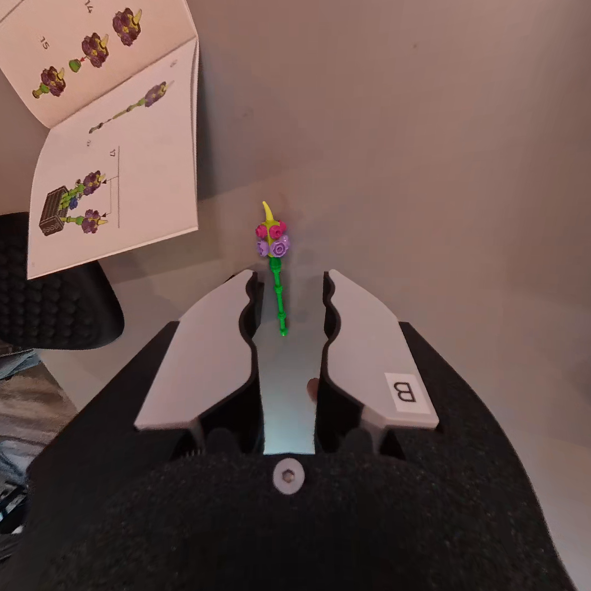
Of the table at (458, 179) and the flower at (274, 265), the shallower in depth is the table.
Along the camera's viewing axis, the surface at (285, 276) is 0.18 metres out.
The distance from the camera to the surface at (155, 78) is 0.13 metres.
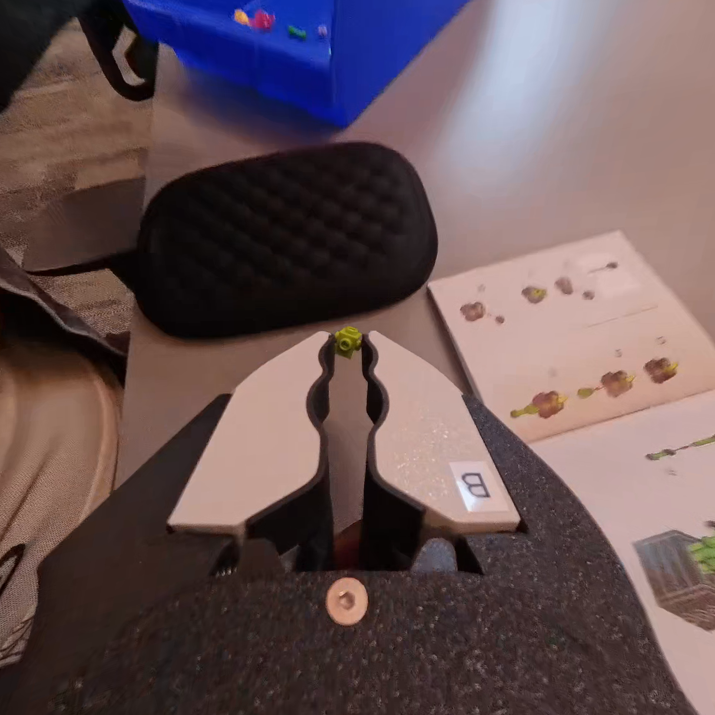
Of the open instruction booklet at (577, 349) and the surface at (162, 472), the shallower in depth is the surface at (162, 472).
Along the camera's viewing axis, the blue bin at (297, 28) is 0.32 metres out.
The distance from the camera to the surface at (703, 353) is 0.17 metres.
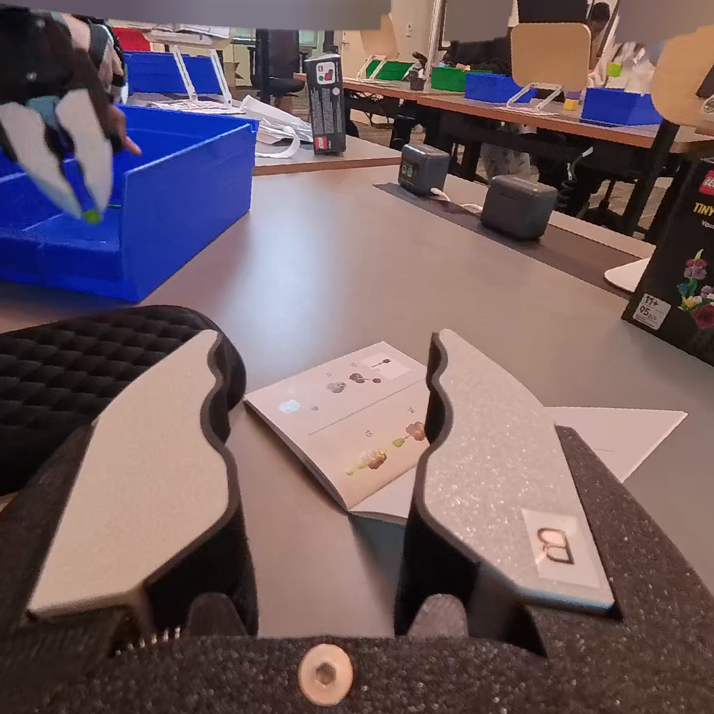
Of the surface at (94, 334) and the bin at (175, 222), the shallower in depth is the surface at (94, 334).
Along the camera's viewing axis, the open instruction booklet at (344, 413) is 0.26 metres out.
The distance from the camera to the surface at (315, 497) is 0.22 metres.
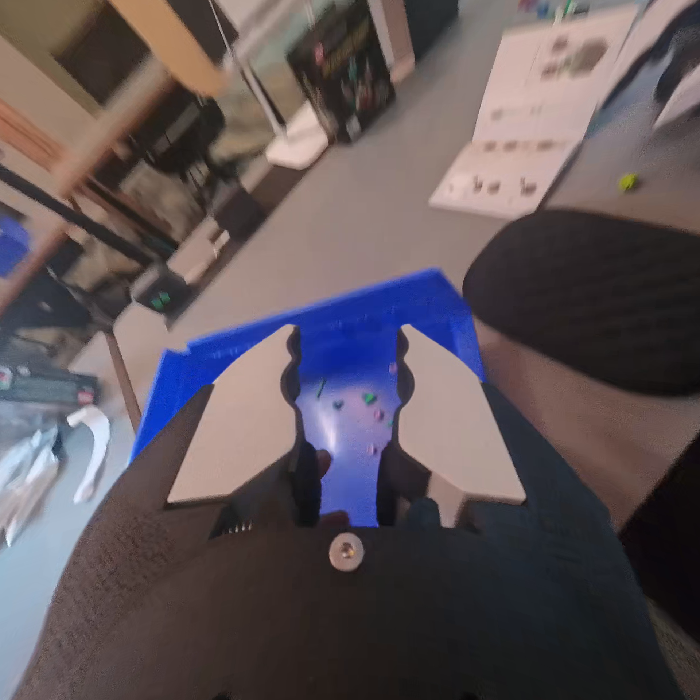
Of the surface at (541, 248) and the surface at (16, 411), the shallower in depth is the surface at (541, 248).
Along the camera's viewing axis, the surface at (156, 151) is 1.70 metres out.
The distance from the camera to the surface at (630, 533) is 0.19 metres.
